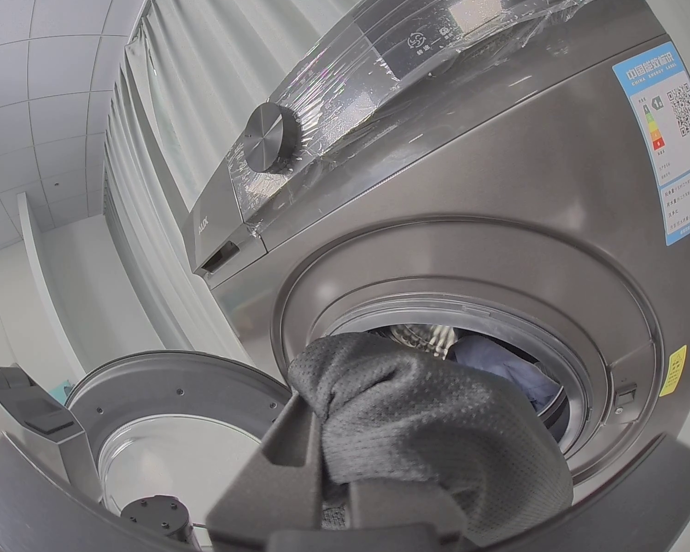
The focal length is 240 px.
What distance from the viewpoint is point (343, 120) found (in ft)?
0.45

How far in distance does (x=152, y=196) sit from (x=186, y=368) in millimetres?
1915

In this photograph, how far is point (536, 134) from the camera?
0.316 feet

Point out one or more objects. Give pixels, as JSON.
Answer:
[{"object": "grey garment", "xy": [429, 430]}]

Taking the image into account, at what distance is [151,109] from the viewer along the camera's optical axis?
1.04m

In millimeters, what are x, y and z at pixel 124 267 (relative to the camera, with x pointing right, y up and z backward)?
(-3143, 29, -2611)

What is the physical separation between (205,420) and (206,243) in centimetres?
24.8

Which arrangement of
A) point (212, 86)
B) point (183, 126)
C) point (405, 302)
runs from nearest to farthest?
point (405, 302), point (212, 86), point (183, 126)

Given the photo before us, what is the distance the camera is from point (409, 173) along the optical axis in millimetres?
142

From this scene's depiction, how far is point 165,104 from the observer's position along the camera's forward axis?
1.01 m

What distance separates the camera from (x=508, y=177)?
4.55 inches

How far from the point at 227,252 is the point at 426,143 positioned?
10.43 inches

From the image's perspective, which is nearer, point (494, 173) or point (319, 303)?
point (494, 173)

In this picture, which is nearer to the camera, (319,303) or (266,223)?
(266,223)

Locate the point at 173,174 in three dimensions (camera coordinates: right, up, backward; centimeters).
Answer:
(-104.9, 59.9, -116.2)

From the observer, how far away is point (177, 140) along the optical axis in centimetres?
109.3

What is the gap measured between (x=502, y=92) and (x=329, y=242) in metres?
0.16

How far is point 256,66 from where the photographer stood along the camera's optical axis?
688 millimetres
